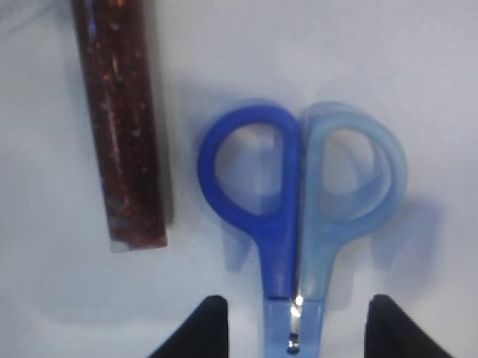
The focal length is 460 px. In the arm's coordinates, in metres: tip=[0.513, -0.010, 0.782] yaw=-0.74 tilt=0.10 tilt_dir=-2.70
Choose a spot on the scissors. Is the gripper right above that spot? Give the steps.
Scissors: at (297, 268)
Spot straight below the gripper: (298, 301)
Offset right in the picture ≈ -0.001 m
Offset up in the picture ≈ 0.011 m
Picture right, in the arm's axes = (cos(yaw), sin(yaw)) = (cos(-0.74), sin(-0.74)) = (0.738, -0.674)
Picture up, in the arm's axes = (-sin(yaw), cos(yaw)) = (0.674, 0.738)
Move = offset right × picture right + offset up × picture up = -0.001 × (0.738, -0.674) + 0.011 × (0.674, 0.738) = (0.007, 0.009) m
New position = tip + move = (0.513, -0.010) + (0.007, 0.009) = (0.520, -0.001) m
Distance to move = √(0.007² + 0.009²) = 0.011 m
Lined up (within 0.02 m)? 0.011 < 0.02, so yes
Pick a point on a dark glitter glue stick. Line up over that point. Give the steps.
Dark glitter glue stick: at (122, 120)
Spot straight below the gripper: (298, 301)
Offset right in the picture ≈ -0.041 m
Offset up in the picture ≈ 0.053 m
Picture right, in the arm's axes = (cos(yaw), sin(yaw)) = (cos(-0.74), sin(-0.74)) = (0.738, -0.674)
Picture up, in the arm's axes = (-sin(yaw), cos(yaw)) = (0.674, 0.738)
Move = offset right × picture right + offset up × picture up = -0.041 × (0.738, -0.674) + 0.053 × (0.674, 0.738) = (0.005, 0.067) m
New position = tip + move = (0.513, -0.010) + (0.005, 0.067) = (0.518, 0.057) m
Distance to move = √(0.005² + 0.067²) = 0.067 m
Lined up before moving (within 0.02 m)? 0.067 ≥ 0.02, so no
